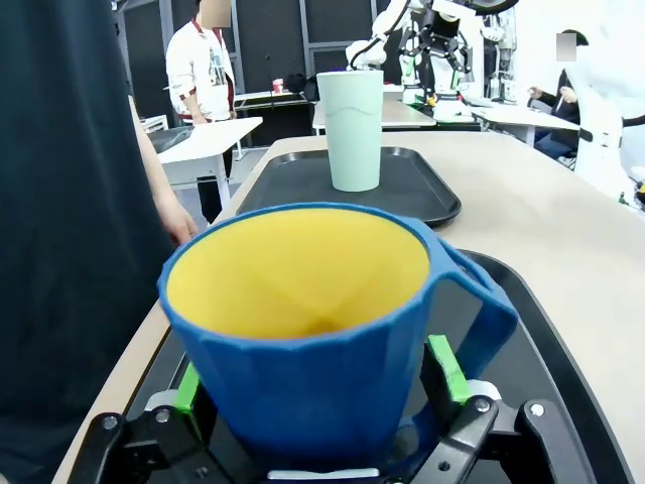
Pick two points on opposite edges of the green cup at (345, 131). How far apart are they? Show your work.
True span ≈ 7.1 cm
Opposite edges: (326, 131), (380, 131)
Span in pixels = 380 − 326 = 54 px
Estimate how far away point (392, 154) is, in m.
0.65
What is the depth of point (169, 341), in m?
0.23
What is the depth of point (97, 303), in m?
0.28
